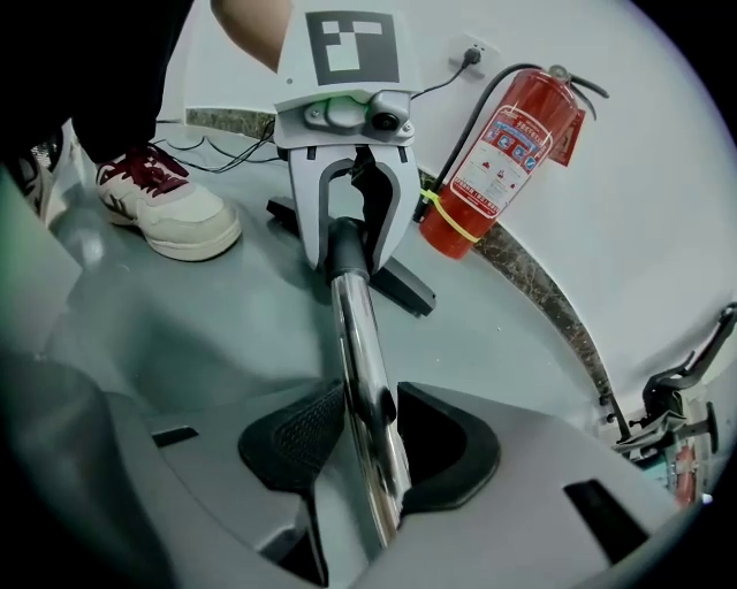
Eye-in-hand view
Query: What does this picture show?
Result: A wide-angle view of gripper jaws around a shiny metal tube, with a second gripper at its far end, and a person's shoe and some equipment on the floor nearby.
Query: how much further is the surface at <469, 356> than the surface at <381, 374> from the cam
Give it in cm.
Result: 12.3
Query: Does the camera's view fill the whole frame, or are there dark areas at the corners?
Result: Dark corners, from a round fisheye view
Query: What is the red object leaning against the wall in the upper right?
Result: A fire extinguisher
